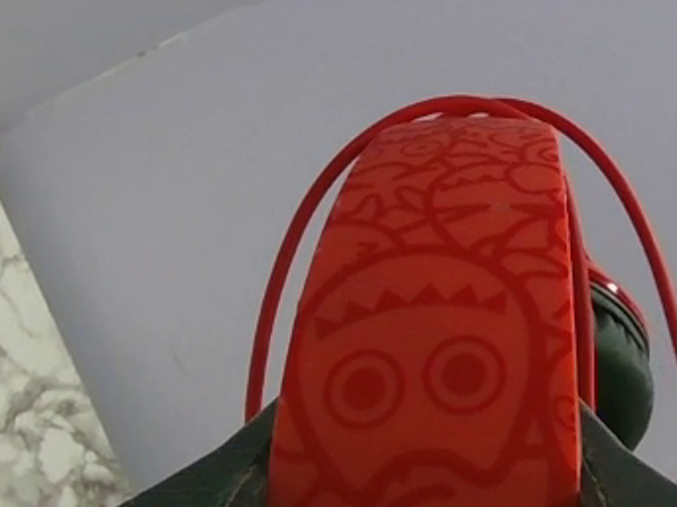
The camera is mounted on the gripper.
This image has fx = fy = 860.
Along the camera's viewing axis, point <486, 362> is 3.9in out.
The distance from the camera to point <624, 164> is 27.1in.
Looking at point <170, 488> and point <543, 156>, the camera sits closer to point <170, 488>.
Looking through the camera, point <344, 294> is about 4.2in away.
The z-distance from the camera to point <245, 168> is 31.0in.
The estimated depth of point <147, 314> from the camera is 32.3in.
